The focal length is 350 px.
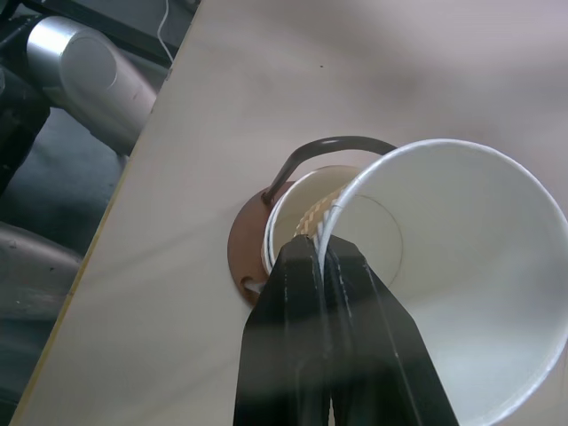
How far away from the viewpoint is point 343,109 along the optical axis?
11.31 inches

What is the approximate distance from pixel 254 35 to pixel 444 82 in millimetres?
176

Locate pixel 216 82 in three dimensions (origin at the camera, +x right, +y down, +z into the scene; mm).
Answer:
(-49, -101, 266)

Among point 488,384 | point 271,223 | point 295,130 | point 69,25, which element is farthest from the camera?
point 69,25

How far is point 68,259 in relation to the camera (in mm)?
422

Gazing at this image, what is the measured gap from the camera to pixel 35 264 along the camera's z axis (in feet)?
1.245

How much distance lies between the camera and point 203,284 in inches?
9.50

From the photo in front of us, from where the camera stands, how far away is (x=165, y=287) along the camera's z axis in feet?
0.775

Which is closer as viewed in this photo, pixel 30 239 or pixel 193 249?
pixel 193 249

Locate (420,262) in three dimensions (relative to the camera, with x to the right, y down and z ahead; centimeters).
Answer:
(5.6, 1.9, 14.1)

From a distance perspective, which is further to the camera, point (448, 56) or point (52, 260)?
point (52, 260)

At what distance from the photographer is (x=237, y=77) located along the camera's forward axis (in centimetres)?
27.1

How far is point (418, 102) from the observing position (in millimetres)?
306

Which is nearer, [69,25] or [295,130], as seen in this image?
[295,130]

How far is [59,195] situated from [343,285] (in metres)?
0.984

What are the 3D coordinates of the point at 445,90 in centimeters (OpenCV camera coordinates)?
(15.1, -11.4, 31.6)

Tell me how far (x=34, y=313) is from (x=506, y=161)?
47.2 centimetres

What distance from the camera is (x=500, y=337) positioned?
0.098m

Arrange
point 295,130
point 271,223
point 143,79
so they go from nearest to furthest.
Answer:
point 271,223 < point 295,130 < point 143,79

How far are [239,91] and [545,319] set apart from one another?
240 millimetres

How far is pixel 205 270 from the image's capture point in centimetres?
24.3

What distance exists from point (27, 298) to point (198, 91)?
0.304m

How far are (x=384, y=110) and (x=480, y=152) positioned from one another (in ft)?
0.763
